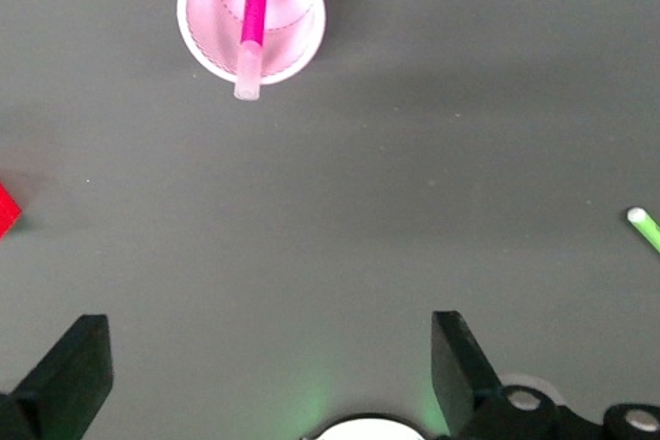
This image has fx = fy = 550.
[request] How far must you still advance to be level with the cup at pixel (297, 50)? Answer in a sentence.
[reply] Along the tool axis, the cup at pixel (297, 50) sits beyond the tool tip by 0.209 m.
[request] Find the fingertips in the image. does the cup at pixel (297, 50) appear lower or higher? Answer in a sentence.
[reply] In the image, the cup at pixel (297, 50) appears higher than the fingertips.
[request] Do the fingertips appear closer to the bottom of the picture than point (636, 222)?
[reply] Yes.
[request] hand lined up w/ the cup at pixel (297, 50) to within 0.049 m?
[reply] no
